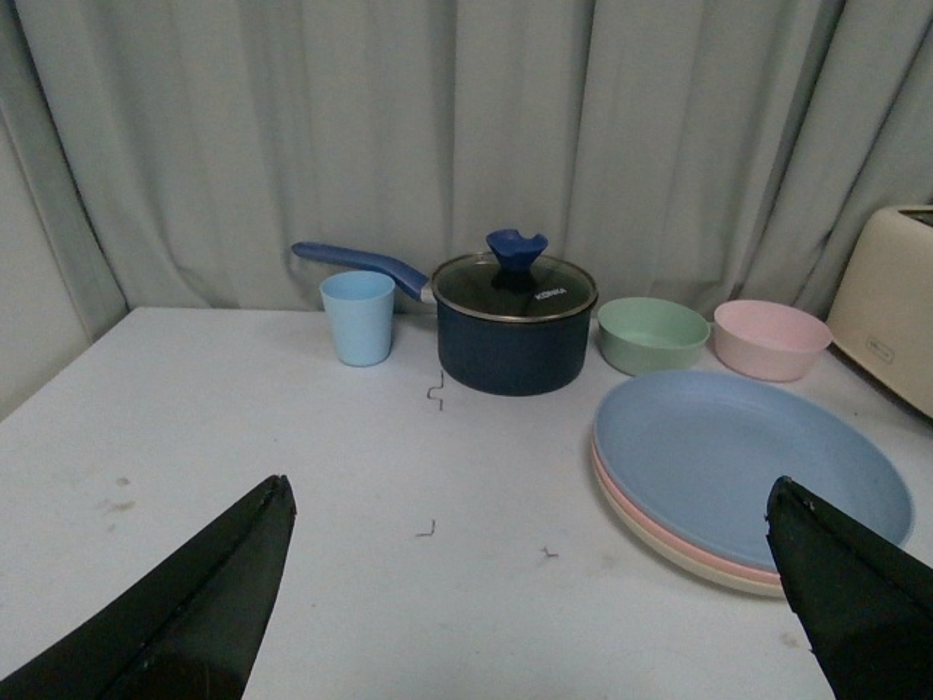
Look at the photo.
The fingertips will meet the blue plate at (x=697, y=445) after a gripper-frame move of 7.5in to the right, 9.7in down and 12.5in forward.
